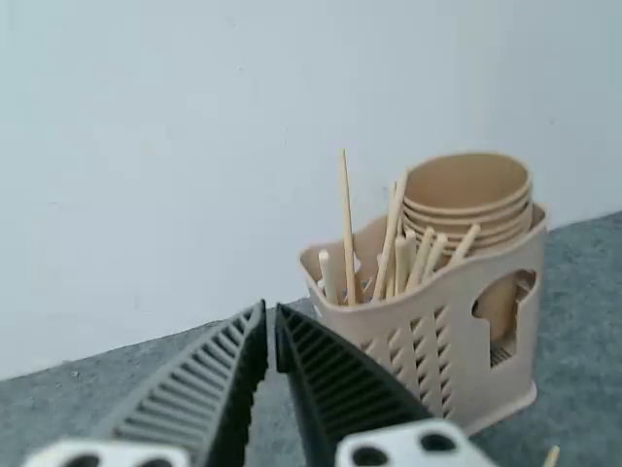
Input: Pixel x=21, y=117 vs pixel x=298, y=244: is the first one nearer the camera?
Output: Yes
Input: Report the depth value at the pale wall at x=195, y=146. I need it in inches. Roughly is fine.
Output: 16 inches.
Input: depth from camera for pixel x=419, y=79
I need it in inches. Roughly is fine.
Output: Estimated at 16 inches.
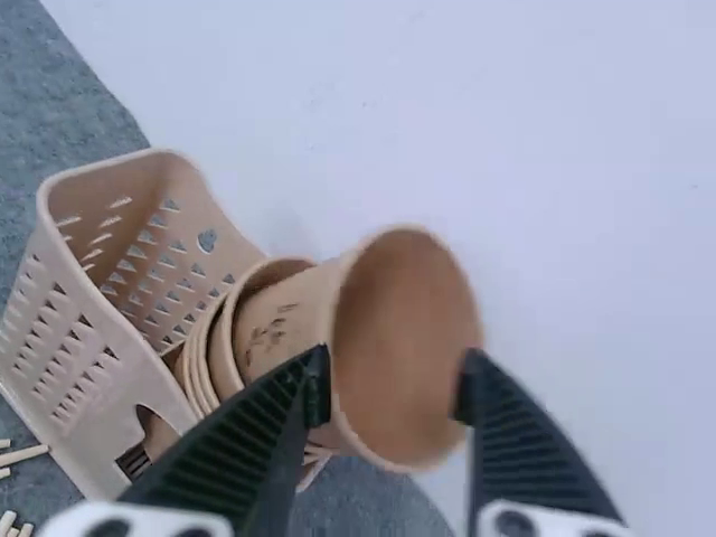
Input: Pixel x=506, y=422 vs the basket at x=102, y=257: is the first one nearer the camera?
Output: Yes
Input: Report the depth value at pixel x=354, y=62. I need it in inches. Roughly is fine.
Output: 12 inches.
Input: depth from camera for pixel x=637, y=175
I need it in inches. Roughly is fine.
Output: Estimated at 11 inches.
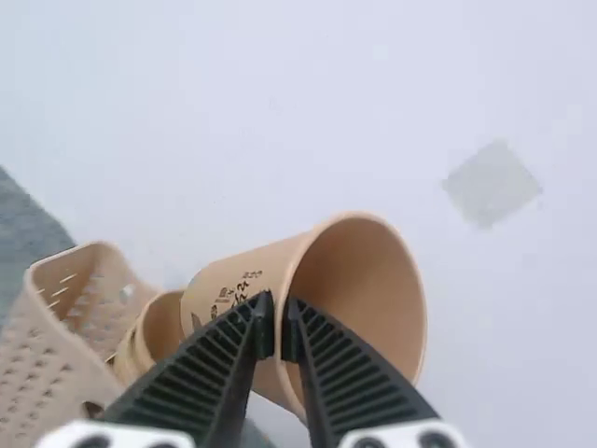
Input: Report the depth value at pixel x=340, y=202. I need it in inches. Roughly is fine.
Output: 16 inches.
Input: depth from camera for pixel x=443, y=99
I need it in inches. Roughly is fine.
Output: Estimated at 15 inches.
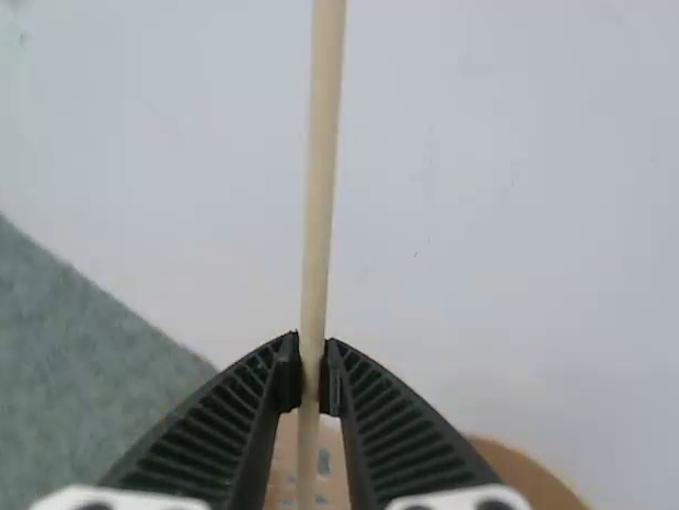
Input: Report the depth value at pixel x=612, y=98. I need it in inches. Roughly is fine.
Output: 9 inches.
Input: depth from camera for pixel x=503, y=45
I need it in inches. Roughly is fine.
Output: Estimated at 10 inches.
